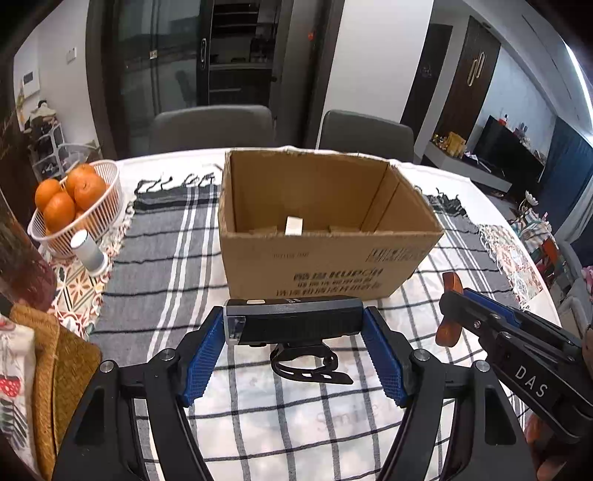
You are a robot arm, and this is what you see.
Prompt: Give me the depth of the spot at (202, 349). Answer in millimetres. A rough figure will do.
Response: It's roughly 80 mm from the lens.

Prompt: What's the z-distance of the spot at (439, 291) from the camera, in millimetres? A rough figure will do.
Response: The spot at (439, 291) sits about 346 mm away.

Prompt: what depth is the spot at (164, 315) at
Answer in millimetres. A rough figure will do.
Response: Estimated at 263 mm.

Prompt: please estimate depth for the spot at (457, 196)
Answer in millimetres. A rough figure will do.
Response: Its depth is about 601 mm.

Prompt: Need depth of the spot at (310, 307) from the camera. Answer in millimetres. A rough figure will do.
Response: I'd estimate 108 mm.

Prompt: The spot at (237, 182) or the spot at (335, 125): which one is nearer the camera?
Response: The spot at (237, 182).

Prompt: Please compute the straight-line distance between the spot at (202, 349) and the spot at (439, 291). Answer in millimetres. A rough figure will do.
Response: Somewhere around 400 mm.

